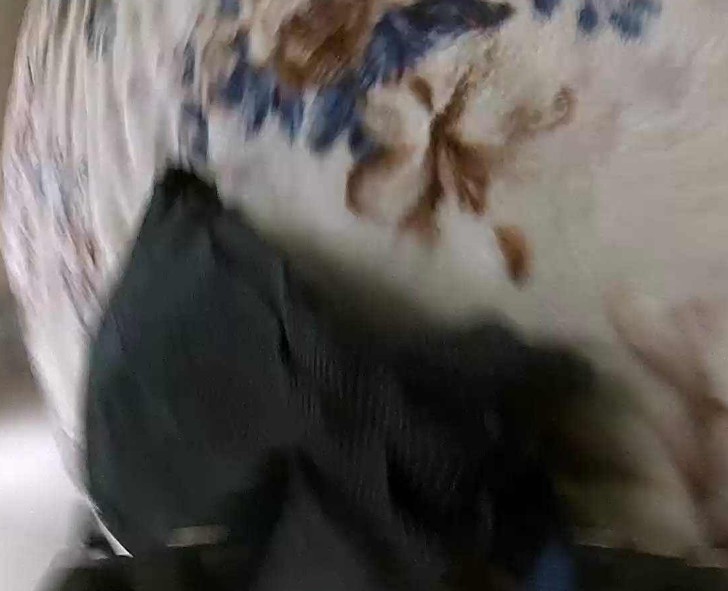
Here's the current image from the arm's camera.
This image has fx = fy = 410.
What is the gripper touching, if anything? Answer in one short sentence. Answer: It appears to be touching a dark grey piece of fabric.
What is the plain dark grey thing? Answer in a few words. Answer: A crumpled cloth or garment
how about point (x=305, y=151), is it farther than 300 mm from the camera Answer: No
How far do you reckon point (x=305, y=151) is from the blanket at (x=630, y=196)? Reply in plain English. Answer: The distance from point (x=305, y=151) to the blanket at (x=630, y=196) is 112 mm.
From the camera's point of view, which is nearer: point (x=149, y=157) or point (x=492, y=291)? Reply in plain English. Answer: In this photo, of point (x=149, y=157) and point (x=492, y=291), the one closer to the camera is point (x=492, y=291).
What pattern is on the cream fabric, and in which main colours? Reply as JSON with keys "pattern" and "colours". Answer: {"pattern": "floral", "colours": ["blue", "brown"]}
Give me the range from the camera to the blanket at (x=630, y=196). Reply in plain English. Answer: The blanket at (x=630, y=196) sits 83 mm from the camera.
